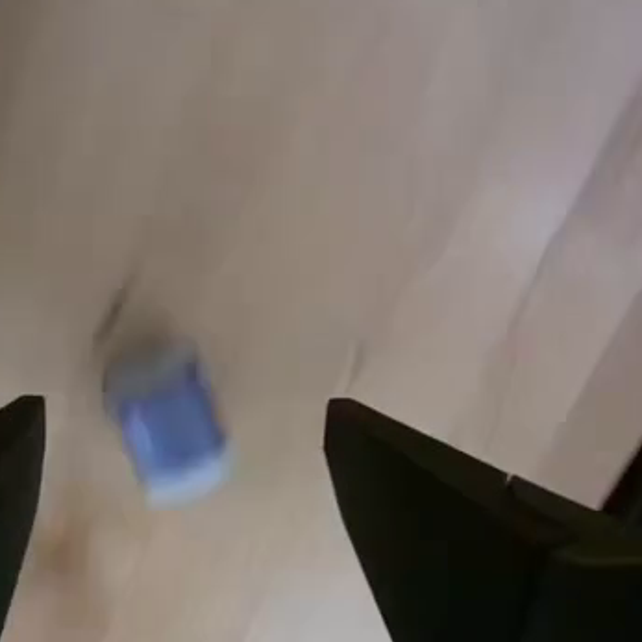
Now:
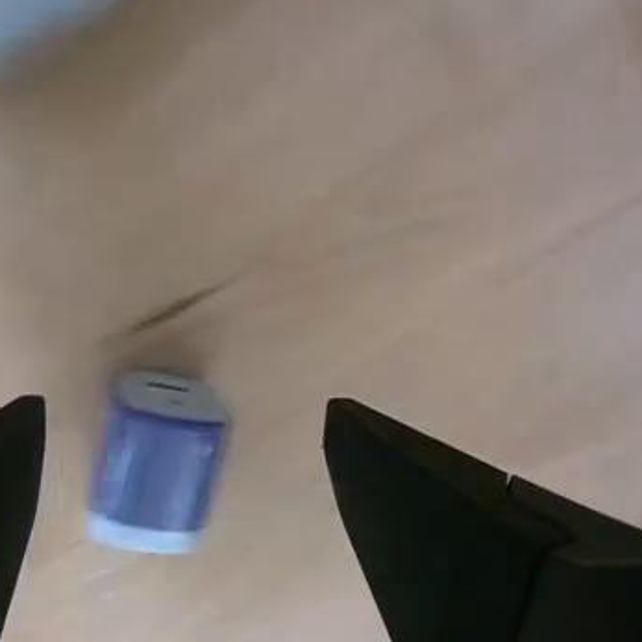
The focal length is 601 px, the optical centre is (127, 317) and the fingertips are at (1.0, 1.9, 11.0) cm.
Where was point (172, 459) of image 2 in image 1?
[175, 406]
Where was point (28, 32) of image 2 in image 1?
out of view
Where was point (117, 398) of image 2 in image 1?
[114, 391]
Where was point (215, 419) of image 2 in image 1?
[188, 359]
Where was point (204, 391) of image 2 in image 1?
[173, 345]
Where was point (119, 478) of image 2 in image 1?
[148, 449]
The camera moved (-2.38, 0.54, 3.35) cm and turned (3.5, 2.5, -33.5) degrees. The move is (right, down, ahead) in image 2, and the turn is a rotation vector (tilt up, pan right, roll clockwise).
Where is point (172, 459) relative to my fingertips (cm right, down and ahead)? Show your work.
Match in image 1: (175, 406)
Lens distortion: small
Without the rotation = (175, 406) rotated by (-3.5, -2.5, 33.5) degrees = (82, 446)
Parallax in x = 82 - 172 = -90 px
Pixels from centre = 82 - 127 = -45 px
Depth = (focal length * move right - pixels from centre * move ahead) / parallax = (601 * (-2.38) - (-45) * 3.35) / (-90) = (-1430.38 - (-150.75)) / (-90) = -1279.63 / (-90) = 14.2 cm
Right of the camera = (x - centre x) * depth / focal length = (172 - 127) * 14.2 / 601 = 1.1 cm
Down from the camera = (y - centre y) * depth / focal length = (459 - 317) * 14.2 / 601 = 3.4 cm
From the fingertips = (right, down, depth) - fingertips = (1.1, 3.4, 14.2) - (1.0, 1.9, 11.0) = (0.1, 1.5, 3.2) cm
Would the fingertips close on that exact spot? no
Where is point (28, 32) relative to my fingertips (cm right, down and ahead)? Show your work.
Match in image 1: out of view, so can't triangulate
Depth by eye ~ 13.0 cm
Right of the camera = (x - centre x) * depth / focal length = (28 - 127) * 13.0 / 601 = -2.1 cm
Down from the camera = (y - centre y) * depth / focal length = (32 - 317) * 13.0 / 601 = -6.2 cm
From the fingertips = (right, down, depth) - fingertips = (-2.1, -6.2, 13.0) - (1.0, 1.9, 11.0) = (-3.1, -8.1, 2.0) cm
Would the fingertips close on that exact spot? no
